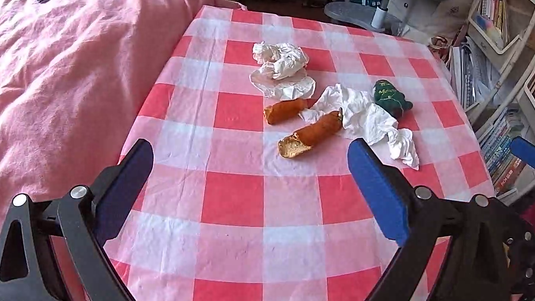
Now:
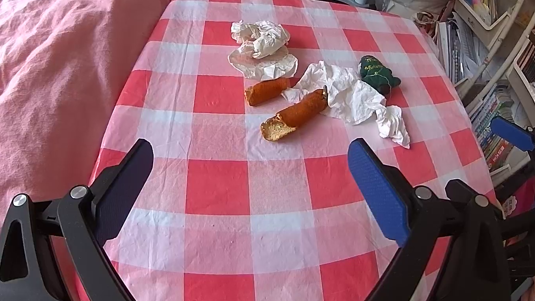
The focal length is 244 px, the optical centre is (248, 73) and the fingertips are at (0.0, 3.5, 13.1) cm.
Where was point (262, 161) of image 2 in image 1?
[278, 177]
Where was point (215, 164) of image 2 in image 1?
[232, 177]
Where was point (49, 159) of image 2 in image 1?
[68, 161]
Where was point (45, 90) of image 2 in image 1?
[68, 94]
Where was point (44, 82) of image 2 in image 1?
[67, 87]
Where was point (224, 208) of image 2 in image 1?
[238, 219]
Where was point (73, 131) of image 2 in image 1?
[93, 136]
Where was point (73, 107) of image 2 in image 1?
[95, 113]
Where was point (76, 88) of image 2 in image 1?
[98, 95]
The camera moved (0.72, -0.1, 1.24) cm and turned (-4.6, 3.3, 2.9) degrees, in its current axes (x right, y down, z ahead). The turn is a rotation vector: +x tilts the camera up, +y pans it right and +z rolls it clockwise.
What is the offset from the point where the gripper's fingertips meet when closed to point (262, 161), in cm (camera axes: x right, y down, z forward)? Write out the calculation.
Match in image 1: (278, 177)
Lens distortion: small
Without the rotation = (278, 177) rotated by (4.6, -3.3, -2.9) degrees = (268, 153)
Shift in y = 153 - 161 = -8 px, too small to triangulate
Estimated depth ≈ 21.9 cm
Right of the camera ≈ 1.3 cm
Down from the camera ≈ 8.3 cm
From the fingertips = (right, down, depth) - fingertips = (1.3, 8.3, 21.9) - (0.0, 3.5, 13.1) = (1.3, 4.8, 8.8) cm
Between the fingers? no
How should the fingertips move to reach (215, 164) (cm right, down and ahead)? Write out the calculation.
Match in image 1: (232, 177)
Lens distortion: small
Without the rotation = (232, 177) rotated by (4.6, -3.3, -2.9) degrees = (223, 156)
Shift in x = 223 - 215 = 8 px, too small to triangulate
Estimated depth ≈ 21.3 cm
Right of the camera ≈ -3.1 cm
Down from the camera ≈ 8.4 cm
From the fingertips = (right, down, depth) - fingertips = (-3.1, 8.4, 21.3) - (0.0, 3.5, 13.1) = (-3.1, 4.9, 8.2) cm
Between the fingers? no
